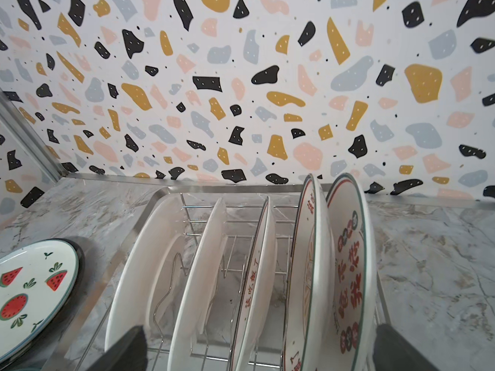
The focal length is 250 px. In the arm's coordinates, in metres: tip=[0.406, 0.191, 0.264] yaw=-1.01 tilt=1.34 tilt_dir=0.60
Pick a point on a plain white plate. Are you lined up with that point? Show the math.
Plain white plate: at (193, 311)
Going straight down, the gripper lands: below the image
Gap right in the image ≈ -0.072 m
Gap up in the image ≈ 0.065 m
Image right, in the arm's axes = (cos(yaw), sin(yaw)) = (cos(-1.01), sin(-1.01)) = (0.532, -0.847)
Image up, in the arm's axes = (-sin(yaw), cos(yaw)) = (0.847, 0.532)
Move = gap right · image right + gap up · image up = -0.072 · (0.532, -0.847) + 0.065 · (0.847, 0.532) = (0.017, 0.096) m
New position = tip + move = (0.406, 0.191) + (0.017, 0.096) = (0.423, 0.287) m
Length of the move = √(0.017² + 0.096²) = 0.097 m
Lined up (within 0.02 m)? 0.097 ≥ 0.02, so no
